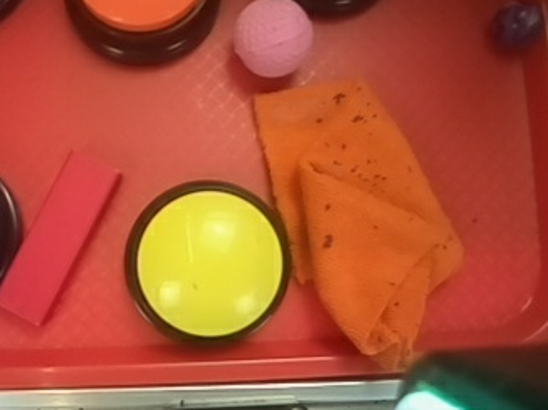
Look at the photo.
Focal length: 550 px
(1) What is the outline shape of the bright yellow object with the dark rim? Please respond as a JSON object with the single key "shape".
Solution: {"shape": "circle"}
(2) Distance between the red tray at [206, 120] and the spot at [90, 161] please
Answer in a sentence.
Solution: I'd say 67 millimetres.
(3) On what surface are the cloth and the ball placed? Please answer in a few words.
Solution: A red tray
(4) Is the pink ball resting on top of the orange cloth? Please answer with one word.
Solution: No
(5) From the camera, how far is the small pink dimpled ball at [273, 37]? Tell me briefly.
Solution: Estimated at 284 millimetres.
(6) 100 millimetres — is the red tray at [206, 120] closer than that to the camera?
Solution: no
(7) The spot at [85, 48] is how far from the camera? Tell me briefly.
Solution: 294 millimetres, roughly.
